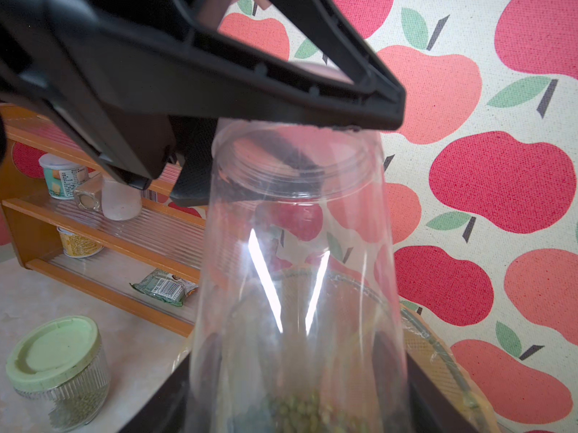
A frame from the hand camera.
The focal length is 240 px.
In this picture, how far from the camera is the spot at pixel (529, 306)?
0.414 m.

What is the depth value of the spot at pixel (18, 266)?
0.529 m.

quick q: the spot at pixel (504, 161) under 0.83 m from the cam?
Yes.

What's the camera depth reading for the spot at pixel (425, 379)?
0.073 m.

From where this photo was taken, how far away is the spot at pixel (506, 187)?
0.383 m.

Does the camera see the spot at pixel (464, 389) from a shorter distance than the spot at pixel (379, 33)?
Yes.

